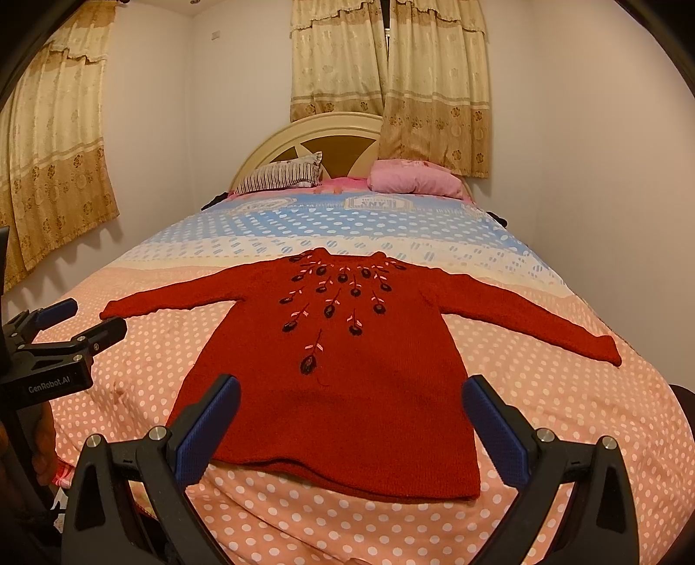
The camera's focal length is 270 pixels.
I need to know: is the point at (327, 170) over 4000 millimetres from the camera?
no
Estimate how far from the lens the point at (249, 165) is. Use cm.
Looks like 191.5 centimetres.
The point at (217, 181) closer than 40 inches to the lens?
no
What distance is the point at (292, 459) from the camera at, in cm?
22.3 centimetres or so.
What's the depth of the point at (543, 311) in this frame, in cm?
About 44.0 centimetres.
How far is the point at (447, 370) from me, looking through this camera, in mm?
About 320 millimetres.
